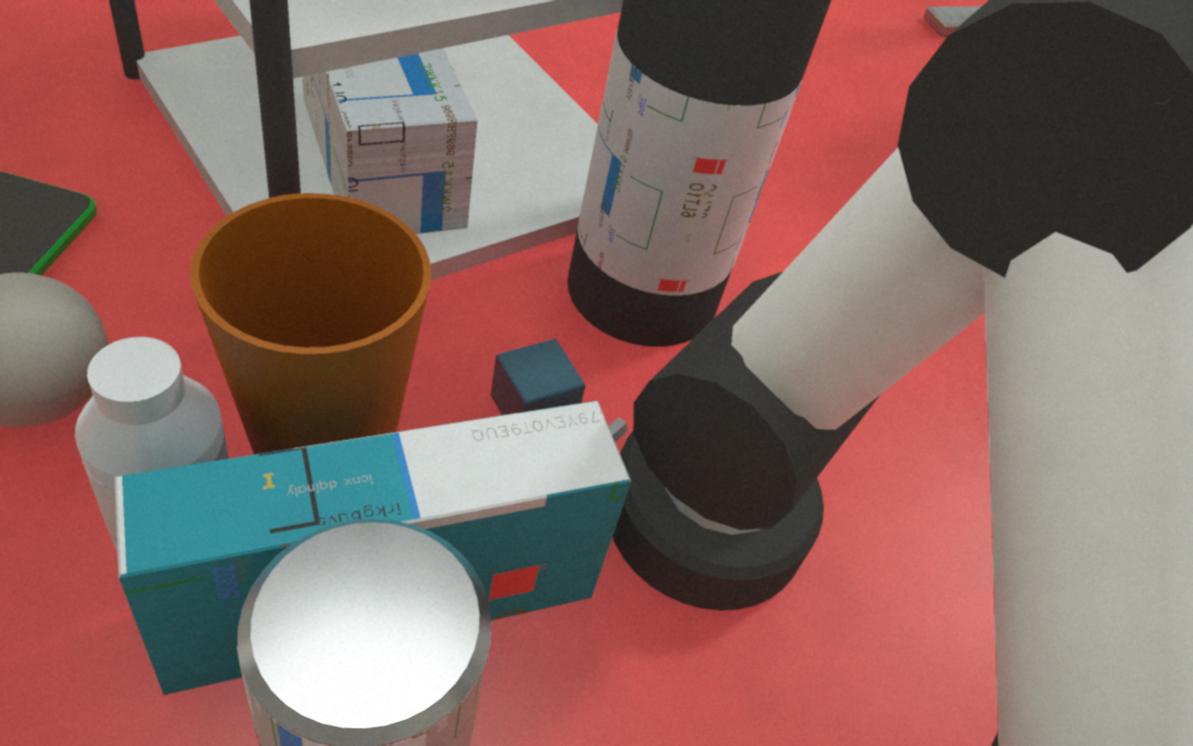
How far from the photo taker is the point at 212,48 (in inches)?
24.82

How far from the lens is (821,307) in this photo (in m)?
0.32

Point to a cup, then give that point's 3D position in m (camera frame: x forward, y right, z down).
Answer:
(312, 300), at (0.439, -0.126, -0.032)

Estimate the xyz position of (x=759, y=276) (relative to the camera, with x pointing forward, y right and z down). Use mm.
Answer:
(595, 98, -58)

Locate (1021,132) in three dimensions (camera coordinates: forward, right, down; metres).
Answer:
(0.240, 0.103, -0.058)

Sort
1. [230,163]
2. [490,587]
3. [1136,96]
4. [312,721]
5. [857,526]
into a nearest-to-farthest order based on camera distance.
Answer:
[1136,96] → [312,721] → [490,587] → [857,526] → [230,163]

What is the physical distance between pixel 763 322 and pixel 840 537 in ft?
0.56

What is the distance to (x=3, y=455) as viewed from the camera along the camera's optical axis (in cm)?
43.2

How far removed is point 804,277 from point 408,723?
0.19 metres

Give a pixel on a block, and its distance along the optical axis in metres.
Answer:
(535, 379), 0.469 metres

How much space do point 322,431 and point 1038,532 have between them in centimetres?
26.3

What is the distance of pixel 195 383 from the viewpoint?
14.82 inches

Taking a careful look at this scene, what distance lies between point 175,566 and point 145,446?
0.189 ft

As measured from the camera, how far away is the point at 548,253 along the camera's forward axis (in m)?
0.58

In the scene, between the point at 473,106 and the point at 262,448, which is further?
the point at 473,106

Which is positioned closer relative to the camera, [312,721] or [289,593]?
[312,721]

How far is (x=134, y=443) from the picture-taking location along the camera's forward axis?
0.35m

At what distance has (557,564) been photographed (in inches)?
15.70

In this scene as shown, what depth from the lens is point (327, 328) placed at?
1.479 feet
